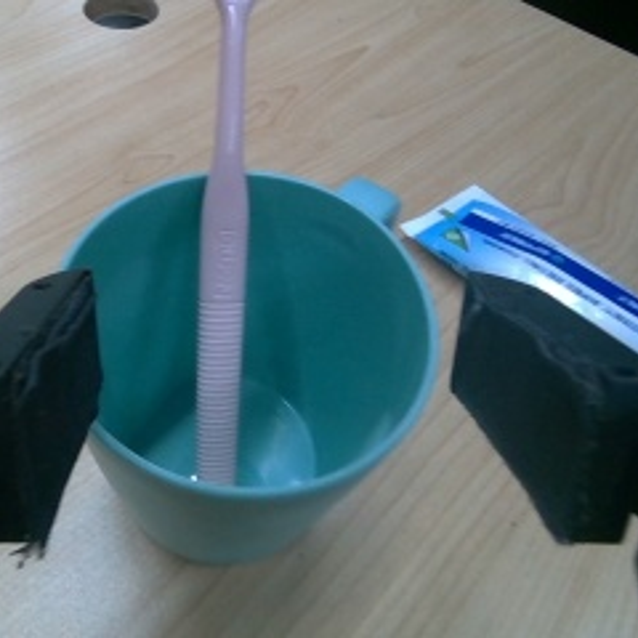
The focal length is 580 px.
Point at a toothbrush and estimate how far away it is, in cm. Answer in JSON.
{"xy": [224, 232], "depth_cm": 15.4}
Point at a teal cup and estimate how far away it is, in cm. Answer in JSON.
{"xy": [341, 325], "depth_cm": 17.4}
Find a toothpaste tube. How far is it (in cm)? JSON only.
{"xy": [479, 235], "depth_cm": 26.8}
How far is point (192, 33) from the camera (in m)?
0.368
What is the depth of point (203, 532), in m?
0.136
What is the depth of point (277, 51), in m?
0.364
